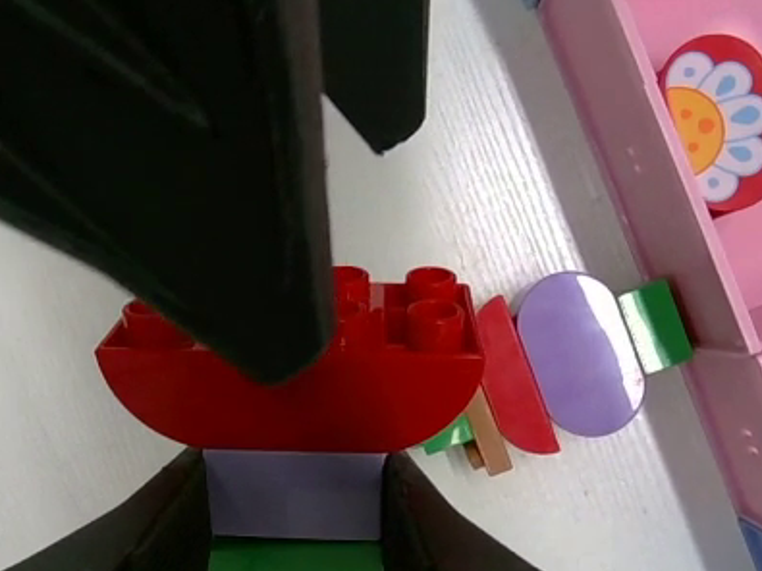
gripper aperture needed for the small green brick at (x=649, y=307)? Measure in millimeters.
Roughly 18 mm.
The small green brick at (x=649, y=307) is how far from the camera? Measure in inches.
Roughly 11.0 in.
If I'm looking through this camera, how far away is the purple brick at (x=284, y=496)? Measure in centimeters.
Roughly 13.6 cm.
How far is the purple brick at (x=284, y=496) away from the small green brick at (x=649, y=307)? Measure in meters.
Roughly 0.196 m.
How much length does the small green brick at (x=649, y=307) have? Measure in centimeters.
Roughly 3.1 cm.
